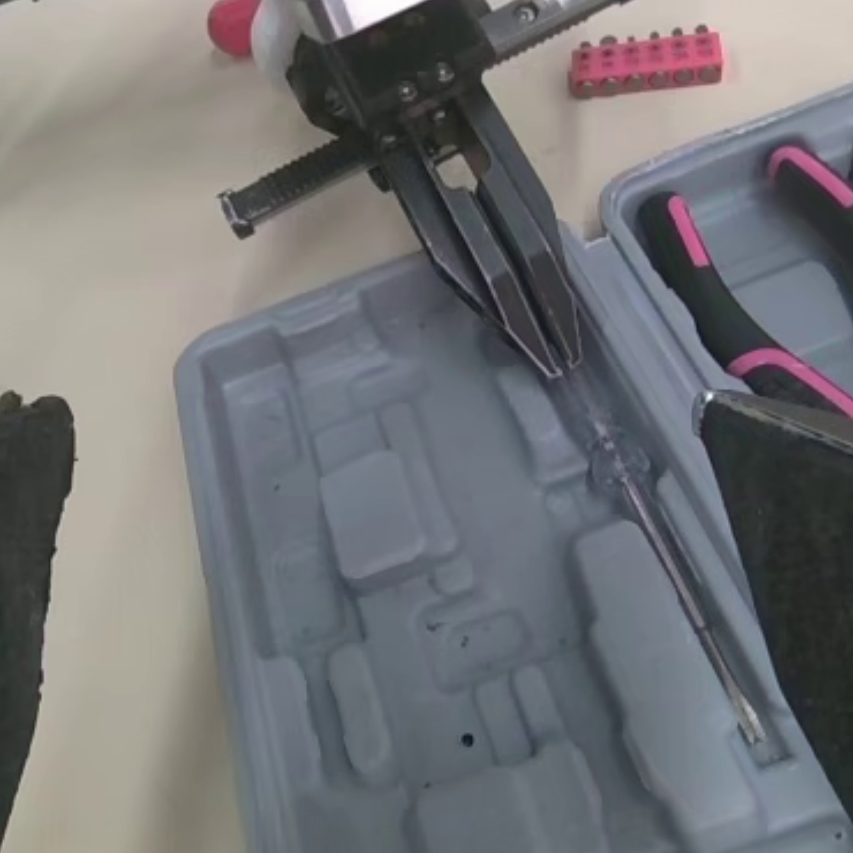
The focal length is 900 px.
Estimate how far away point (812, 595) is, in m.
0.078
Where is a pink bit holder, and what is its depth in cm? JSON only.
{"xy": [646, 58], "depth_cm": 29.8}
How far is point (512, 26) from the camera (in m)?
0.218
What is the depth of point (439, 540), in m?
0.209
